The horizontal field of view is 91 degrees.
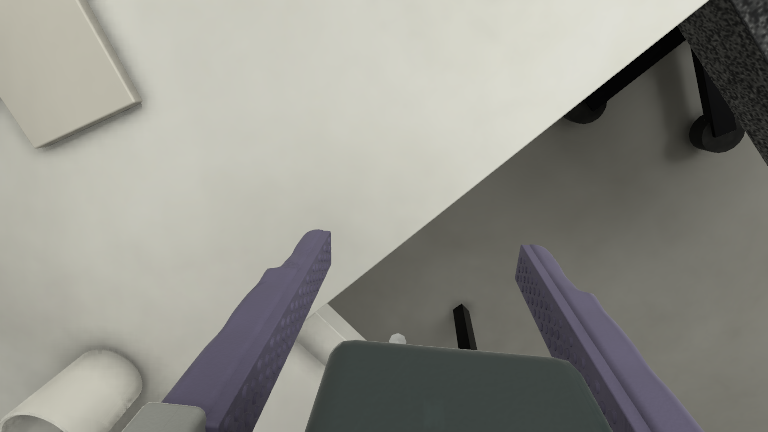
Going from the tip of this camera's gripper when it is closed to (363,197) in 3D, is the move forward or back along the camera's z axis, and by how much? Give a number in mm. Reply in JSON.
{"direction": "forward", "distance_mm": 193}

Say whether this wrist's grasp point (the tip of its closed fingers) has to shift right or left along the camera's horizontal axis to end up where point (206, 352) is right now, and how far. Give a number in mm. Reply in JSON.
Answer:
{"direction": "left", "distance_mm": 60}

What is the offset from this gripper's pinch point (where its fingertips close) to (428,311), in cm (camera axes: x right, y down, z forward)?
(13.5, 30.9, 113.1)

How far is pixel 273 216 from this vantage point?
375mm

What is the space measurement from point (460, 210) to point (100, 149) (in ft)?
3.108

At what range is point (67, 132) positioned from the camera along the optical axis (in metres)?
0.351

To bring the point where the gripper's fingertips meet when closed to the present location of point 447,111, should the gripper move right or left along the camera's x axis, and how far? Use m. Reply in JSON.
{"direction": "right", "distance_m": 0.038}

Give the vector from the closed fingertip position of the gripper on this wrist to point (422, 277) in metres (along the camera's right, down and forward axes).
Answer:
(0.110, 0.186, 1.089)

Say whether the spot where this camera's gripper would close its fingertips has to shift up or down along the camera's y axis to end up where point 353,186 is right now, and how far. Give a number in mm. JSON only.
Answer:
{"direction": "up", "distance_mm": 45}

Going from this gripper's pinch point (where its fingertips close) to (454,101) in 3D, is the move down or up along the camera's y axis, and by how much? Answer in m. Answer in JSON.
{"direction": "up", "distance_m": 0.114}

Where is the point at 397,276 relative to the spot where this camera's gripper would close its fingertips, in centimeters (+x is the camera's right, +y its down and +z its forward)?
(2.8, 18.4, 109.5)

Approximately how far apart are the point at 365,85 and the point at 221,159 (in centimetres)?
15.3

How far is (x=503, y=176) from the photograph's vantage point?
1.118 m

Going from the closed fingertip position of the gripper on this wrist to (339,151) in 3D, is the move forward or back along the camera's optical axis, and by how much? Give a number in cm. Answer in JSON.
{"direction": "forward", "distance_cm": 18.0}

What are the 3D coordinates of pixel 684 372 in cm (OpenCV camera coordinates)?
(102.1, 53.2, 129.3)

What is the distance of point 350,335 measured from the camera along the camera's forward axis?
60.2 centimetres

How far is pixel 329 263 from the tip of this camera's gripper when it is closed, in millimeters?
41

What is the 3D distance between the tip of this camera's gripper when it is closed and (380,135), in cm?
19.4

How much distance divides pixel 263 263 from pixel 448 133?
0.744 feet

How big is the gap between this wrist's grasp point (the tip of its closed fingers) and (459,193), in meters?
0.195
